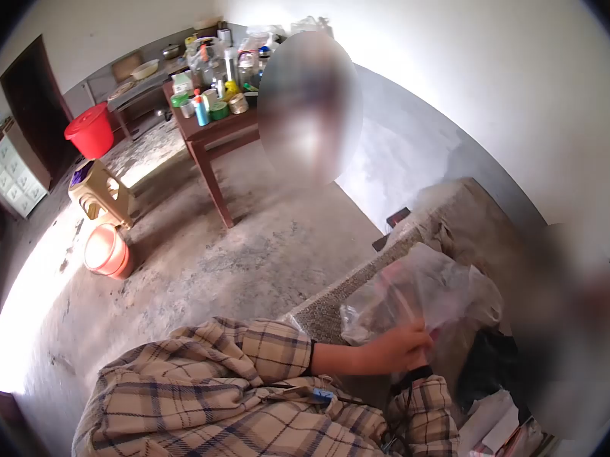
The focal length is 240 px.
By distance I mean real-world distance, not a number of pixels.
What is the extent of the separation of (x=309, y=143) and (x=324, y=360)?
5.149ft

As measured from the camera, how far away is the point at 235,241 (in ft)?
5.123

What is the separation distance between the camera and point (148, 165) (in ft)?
6.704

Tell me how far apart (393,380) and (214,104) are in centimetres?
120.2

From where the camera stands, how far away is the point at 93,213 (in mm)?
1562

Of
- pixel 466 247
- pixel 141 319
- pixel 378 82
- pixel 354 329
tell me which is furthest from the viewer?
pixel 141 319

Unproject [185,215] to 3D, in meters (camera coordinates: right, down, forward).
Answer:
(-0.931, -0.106, 1.667)

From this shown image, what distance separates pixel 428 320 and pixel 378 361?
11.7 centimetres

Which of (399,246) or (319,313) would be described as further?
(399,246)

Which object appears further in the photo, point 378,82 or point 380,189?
point 380,189

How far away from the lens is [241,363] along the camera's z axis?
0.249 m

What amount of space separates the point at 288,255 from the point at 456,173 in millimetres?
1090

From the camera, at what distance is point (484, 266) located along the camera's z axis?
564mm

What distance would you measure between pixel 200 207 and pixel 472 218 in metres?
1.740

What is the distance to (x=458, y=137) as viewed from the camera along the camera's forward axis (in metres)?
0.755

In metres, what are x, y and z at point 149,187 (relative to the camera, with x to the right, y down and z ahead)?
(-1.452, -0.384, 1.833)

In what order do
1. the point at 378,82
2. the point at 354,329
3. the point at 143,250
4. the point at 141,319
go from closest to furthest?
the point at 354,329 < the point at 378,82 < the point at 141,319 < the point at 143,250

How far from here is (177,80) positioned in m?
1.057

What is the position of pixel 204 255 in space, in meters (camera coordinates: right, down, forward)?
(-0.679, 0.184, 1.488)

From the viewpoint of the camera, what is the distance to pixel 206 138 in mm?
1010

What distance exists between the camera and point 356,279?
0.582 m

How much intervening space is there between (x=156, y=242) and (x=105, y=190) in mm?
680

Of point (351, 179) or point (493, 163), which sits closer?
point (493, 163)
